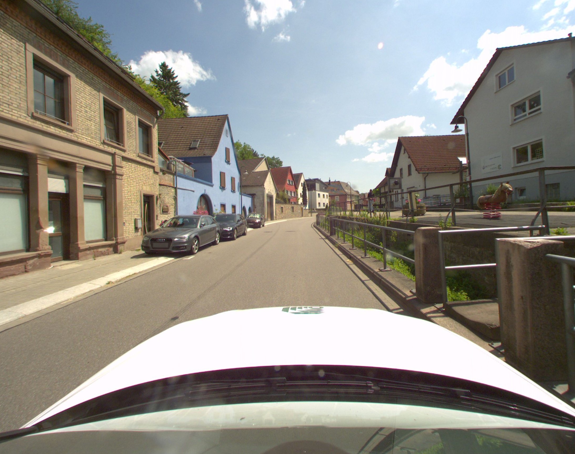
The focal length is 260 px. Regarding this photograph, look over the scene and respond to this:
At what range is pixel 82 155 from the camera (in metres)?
8.85

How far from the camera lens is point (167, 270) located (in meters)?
7.29

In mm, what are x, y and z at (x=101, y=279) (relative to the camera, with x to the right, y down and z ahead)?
(-4220, 1169, 6156)

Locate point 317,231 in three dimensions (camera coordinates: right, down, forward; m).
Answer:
(2.34, 0.35, 19.36)

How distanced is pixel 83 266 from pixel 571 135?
2118 cm

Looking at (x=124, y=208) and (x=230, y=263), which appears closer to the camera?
(x=230, y=263)

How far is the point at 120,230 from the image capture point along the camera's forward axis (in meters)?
10.6

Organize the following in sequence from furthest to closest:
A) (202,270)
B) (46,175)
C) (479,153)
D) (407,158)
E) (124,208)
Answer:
(407,158) → (479,153) → (124,208) → (46,175) → (202,270)

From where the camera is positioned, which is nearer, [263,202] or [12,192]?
[12,192]

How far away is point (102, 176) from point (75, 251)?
9.83 feet

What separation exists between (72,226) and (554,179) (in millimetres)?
21829

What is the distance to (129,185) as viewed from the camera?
1131cm

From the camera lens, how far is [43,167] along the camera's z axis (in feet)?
24.6

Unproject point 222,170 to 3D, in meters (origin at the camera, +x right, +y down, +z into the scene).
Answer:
(-6.37, -5.54, 25.31)

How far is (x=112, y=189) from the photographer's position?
1028 centimetres

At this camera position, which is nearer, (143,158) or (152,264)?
(152,264)

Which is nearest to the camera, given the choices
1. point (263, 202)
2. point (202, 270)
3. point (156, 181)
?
point (202, 270)

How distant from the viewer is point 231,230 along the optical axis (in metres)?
14.2

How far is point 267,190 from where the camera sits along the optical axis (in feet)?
132

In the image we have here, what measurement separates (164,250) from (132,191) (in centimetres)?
417

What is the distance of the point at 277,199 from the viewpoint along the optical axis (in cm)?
4737

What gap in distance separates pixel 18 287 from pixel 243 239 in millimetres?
9635

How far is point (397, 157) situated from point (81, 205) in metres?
33.1
